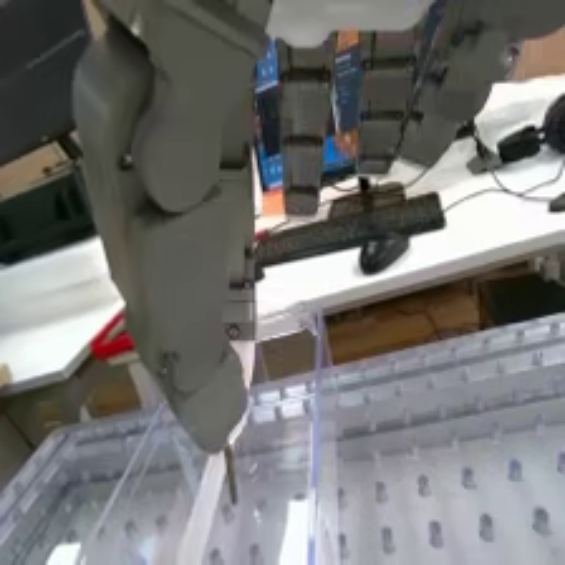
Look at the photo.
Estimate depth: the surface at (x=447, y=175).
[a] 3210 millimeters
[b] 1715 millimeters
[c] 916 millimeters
[c] 916 millimeters
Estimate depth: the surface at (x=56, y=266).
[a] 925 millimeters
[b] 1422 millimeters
[a] 925 millimeters
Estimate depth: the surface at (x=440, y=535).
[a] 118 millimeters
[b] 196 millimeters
[b] 196 millimeters
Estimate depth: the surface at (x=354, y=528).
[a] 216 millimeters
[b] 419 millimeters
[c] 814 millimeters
[a] 216 millimeters
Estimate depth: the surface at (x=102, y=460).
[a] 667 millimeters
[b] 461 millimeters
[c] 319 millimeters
[c] 319 millimeters
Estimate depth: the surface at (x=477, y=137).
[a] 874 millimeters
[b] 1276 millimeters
[a] 874 millimeters
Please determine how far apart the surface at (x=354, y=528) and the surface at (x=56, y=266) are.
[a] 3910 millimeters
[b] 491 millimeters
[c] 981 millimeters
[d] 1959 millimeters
[c] 981 millimeters
